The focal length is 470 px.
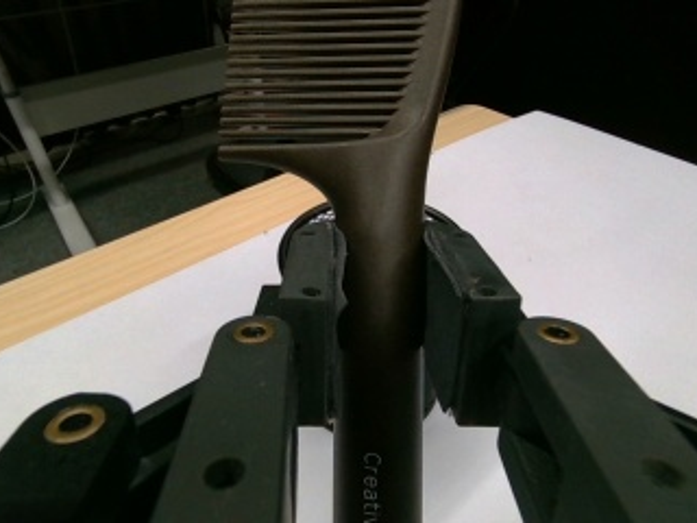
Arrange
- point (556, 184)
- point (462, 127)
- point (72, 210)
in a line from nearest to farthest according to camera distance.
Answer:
1. point (556, 184)
2. point (462, 127)
3. point (72, 210)

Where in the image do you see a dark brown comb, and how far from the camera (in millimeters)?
(375,164), 98 millimeters

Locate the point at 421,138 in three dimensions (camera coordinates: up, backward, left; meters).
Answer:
(0.026, -0.100, -0.015)

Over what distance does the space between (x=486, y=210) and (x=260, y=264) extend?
20.4 cm

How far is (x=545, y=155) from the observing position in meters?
0.499

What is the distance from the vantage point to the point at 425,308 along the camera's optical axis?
0.330 ft

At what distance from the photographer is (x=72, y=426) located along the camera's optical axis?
2.38 inches

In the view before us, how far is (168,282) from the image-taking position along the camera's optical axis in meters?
0.341

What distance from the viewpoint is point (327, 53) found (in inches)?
4.02

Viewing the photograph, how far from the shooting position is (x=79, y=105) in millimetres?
1437

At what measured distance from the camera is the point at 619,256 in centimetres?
37.2

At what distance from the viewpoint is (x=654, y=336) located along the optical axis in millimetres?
308

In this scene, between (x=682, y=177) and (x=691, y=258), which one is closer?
(x=691, y=258)

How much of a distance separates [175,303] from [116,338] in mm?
43

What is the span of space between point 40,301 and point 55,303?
13 mm

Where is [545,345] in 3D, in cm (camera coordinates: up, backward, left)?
(-1.2, -6.9, -2.9)

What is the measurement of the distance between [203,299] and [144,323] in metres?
0.041

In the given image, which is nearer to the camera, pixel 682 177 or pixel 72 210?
pixel 682 177
